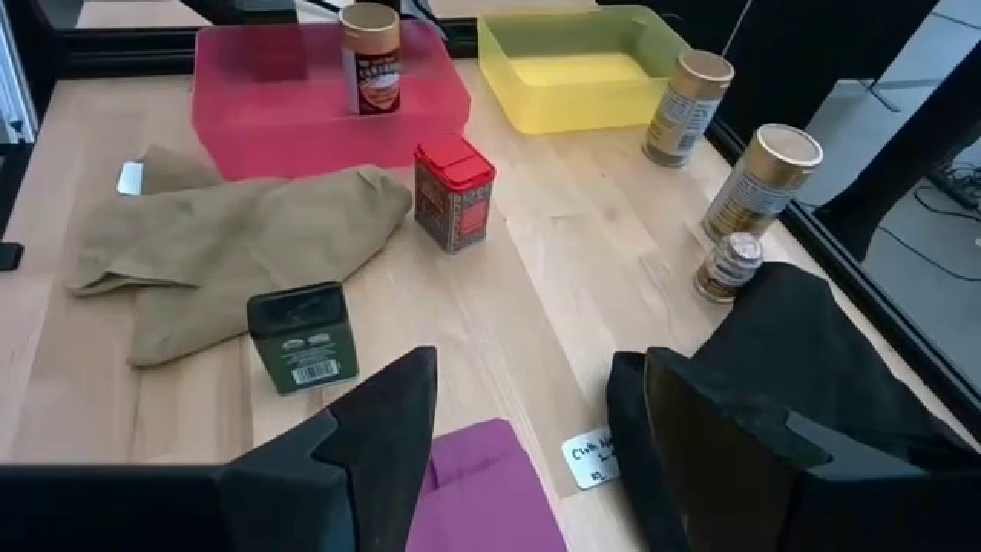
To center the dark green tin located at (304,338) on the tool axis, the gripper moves 12.8 cm to the left and 8.7 cm down.
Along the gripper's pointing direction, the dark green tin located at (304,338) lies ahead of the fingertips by 17.9 cm.
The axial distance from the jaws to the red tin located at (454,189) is 29.8 cm.
